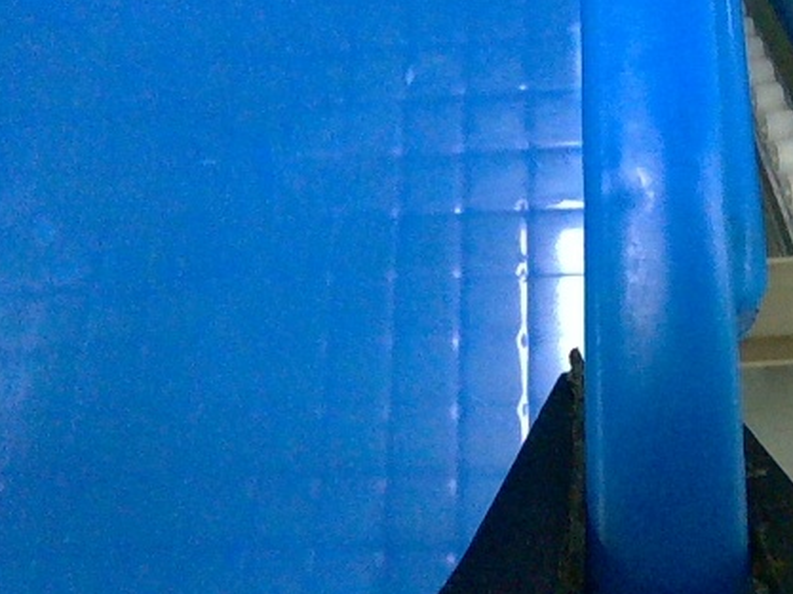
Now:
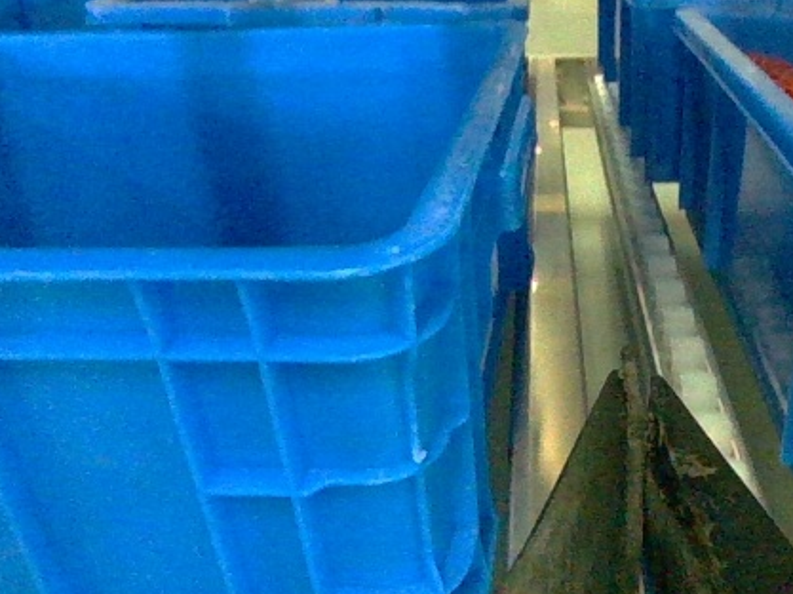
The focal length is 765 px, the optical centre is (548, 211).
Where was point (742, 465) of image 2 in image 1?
[790, 122]
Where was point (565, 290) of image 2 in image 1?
hidden
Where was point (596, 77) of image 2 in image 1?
out of view
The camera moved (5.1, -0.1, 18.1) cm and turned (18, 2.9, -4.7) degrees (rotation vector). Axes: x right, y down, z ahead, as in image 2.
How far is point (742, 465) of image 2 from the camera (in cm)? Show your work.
Match in image 1: (790, 122)
Lens distortion: small
Corrected for the turn = (790, 122) rotated by (-18, -2.9, 4.7) degrees = (748, 383)
Disparity in y = 383 - 465 = -82 px
Pixels from centre = 383 - 211 = 172 px
Depth = (focal length * move down - pixels from centre * move ahead) / disparity = (765 * (-0.1) - 172 * 18.1) / (-82) = (-76.5 - 3113.2) / (-82) = -3189.7 / (-82) = 38.9 cm
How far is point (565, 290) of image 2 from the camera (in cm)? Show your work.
Match in image 1: hidden, so can't triangulate
Estimated depth ~ 52.0 cm
